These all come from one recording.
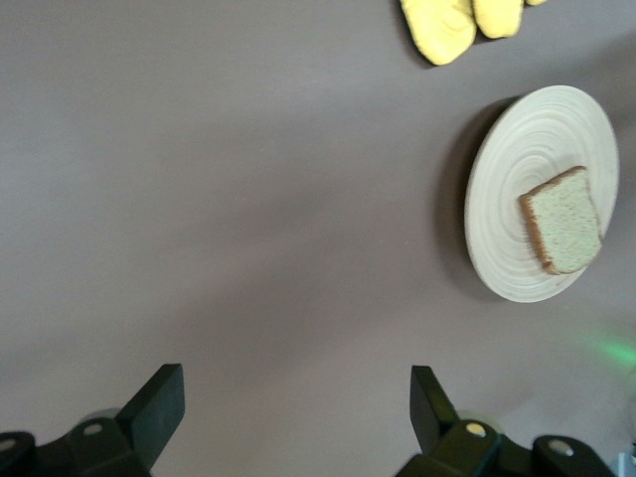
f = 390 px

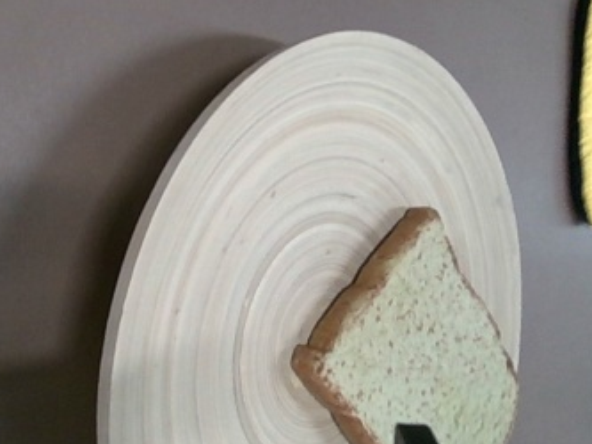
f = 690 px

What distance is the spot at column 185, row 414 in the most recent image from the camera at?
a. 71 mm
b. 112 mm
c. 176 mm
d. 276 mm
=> d.
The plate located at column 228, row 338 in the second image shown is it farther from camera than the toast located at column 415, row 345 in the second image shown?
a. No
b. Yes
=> a.
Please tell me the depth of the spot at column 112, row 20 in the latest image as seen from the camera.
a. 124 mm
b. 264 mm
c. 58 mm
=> b.
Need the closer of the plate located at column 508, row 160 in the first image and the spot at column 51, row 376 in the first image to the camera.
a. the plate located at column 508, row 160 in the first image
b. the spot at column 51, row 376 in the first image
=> b.
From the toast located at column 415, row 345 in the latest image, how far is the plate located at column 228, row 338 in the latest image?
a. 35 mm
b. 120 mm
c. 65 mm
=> b.
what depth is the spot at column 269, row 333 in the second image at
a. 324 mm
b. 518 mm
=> a.
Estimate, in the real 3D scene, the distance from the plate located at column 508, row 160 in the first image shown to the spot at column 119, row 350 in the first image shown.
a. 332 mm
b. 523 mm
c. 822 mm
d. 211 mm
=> b.
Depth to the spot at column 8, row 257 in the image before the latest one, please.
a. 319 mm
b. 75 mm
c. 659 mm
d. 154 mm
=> a.
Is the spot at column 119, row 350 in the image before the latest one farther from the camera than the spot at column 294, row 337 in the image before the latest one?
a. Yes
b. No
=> b.
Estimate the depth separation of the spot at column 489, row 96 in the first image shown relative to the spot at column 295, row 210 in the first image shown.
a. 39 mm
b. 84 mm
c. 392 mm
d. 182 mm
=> b.
